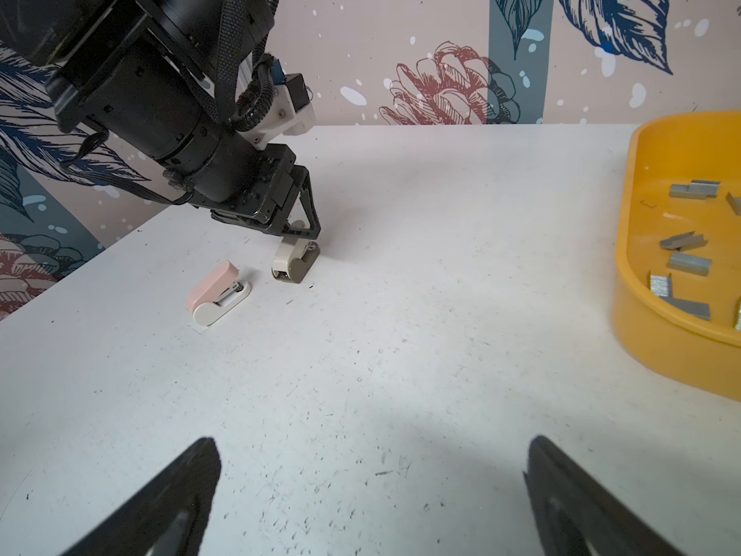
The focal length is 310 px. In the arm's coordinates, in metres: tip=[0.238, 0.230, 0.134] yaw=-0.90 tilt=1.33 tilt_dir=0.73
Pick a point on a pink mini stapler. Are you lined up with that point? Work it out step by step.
Pink mini stapler: at (221, 292)
Where the gripper would land, going straight down: (423, 544)
Error right in the image ≈ -0.192 m
Error up in the image ≈ 0.210 m
Image right, in the arm's axes = (cos(yaw), sin(yaw)) = (cos(-0.90), sin(-0.90)) = (0.622, -0.783)
Image up, in the arm's axes = (-sin(yaw), cos(yaw)) = (0.783, 0.622)
Move = error right * image right + error up * image up = -0.192 * (0.622, -0.783) + 0.210 * (0.783, 0.622) = (0.045, 0.281) m
Goal = tip + move = (0.238, 0.230) + (0.045, 0.281) = (0.283, 0.511) m
Distance to move = sqrt(0.045^2 + 0.281^2) = 0.285 m
Lined up (within 0.02 m)? 0.285 >= 0.02, so no
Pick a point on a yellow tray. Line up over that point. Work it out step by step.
Yellow tray: at (681, 157)
Where the gripper would land, going straight down: (423, 544)
Error right in the image ≈ 0.285 m
Error up in the image ≈ 0.250 m
Image right, in the arm's axes = (cos(yaw), sin(yaw)) = (cos(-0.90), sin(-0.90)) = (0.622, -0.783)
Image up, in the arm's axes = (-sin(yaw), cos(yaw)) = (0.783, 0.622)
Move = error right * image right + error up * image up = 0.285 * (0.622, -0.783) + 0.250 * (0.783, 0.622) = (0.373, -0.068) m
Goal = tip + move = (0.238, 0.230) + (0.373, -0.068) = (0.611, 0.162) m
Distance to move = sqrt(0.373^2 + (-0.068)^2) = 0.379 m
Lined up before the move (within 0.02 m)? 0.379 >= 0.02, so no
